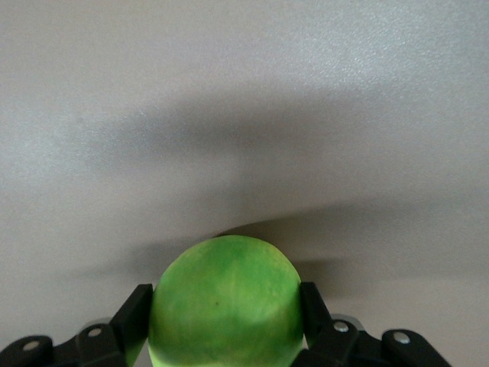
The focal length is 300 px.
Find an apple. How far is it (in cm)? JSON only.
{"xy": [226, 303], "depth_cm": 12.1}
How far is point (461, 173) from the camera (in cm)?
14.3
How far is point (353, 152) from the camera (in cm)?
15.0
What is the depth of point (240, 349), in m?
0.115
